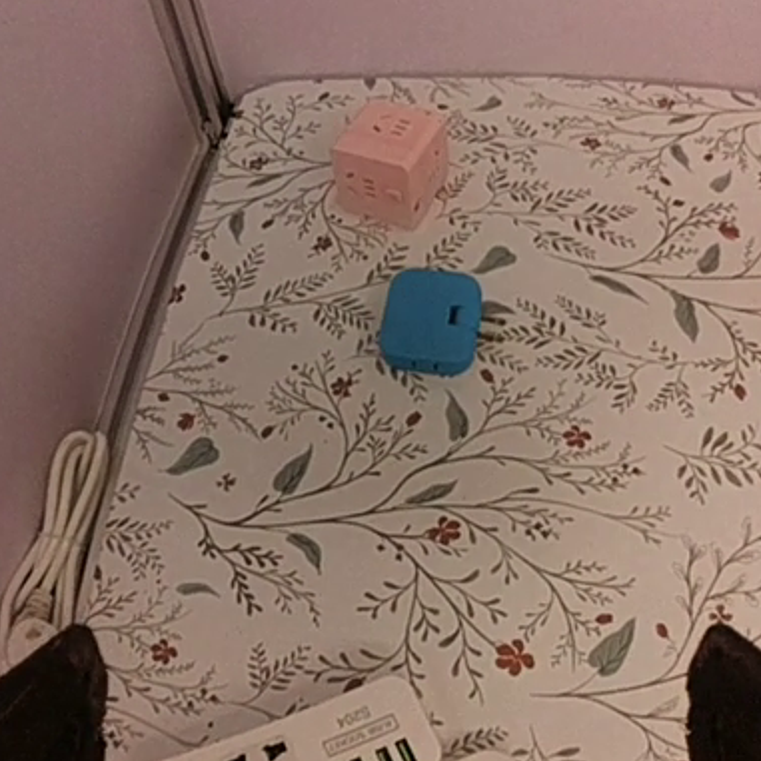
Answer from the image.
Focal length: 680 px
Is the small blue block seen at (434, 306) narrow enough to fit between gripper fingers opened all the way to 2.9 cm?
No.

To put the small blue block seen at (434, 306) at the pink cube seen at (390, 154), which way in the frame must it move? Answer with up or down.
Up.

